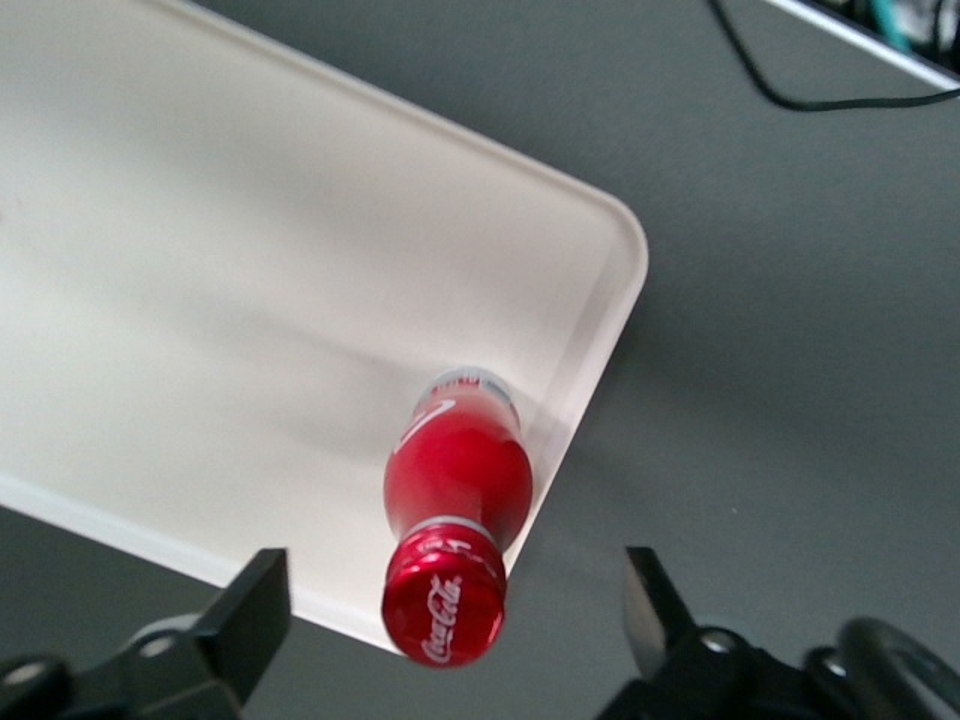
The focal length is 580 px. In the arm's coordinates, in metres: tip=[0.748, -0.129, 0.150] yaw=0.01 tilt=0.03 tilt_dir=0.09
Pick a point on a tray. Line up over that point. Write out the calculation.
Tray: at (225, 300)
Going straight down, the gripper lands at: (450, 559)
Offset right in the image ≈ -0.116 m
Offset up in the image ≈ 0.068 m
Image right, in the arm's axes = (cos(yaw), sin(yaw)) = (cos(0.01), sin(0.01)) = (1.000, 0.010)
Image up, in the arm's axes = (-sin(yaw), cos(yaw)) = (-0.010, 1.000)
Move = offset right × image right + offset up × image up = -0.116 × (1.000, 0.010) + 0.068 × (-0.010, 1.000) = (-0.117, 0.067) m
Goal = tip + move = (0.748, -0.129) + (-0.117, 0.067) = (0.631, -0.062) m
Length of the move = √((-0.117)² + 0.067²) = 0.135 m
Lined up already (within 0.02 m)? 0.135 ≥ 0.02, so no
